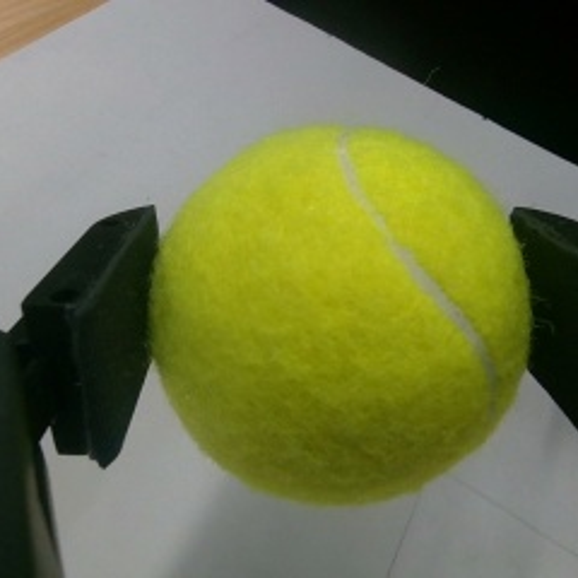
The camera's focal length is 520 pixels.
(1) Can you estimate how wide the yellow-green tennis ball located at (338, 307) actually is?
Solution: Roughly 6.7 cm.
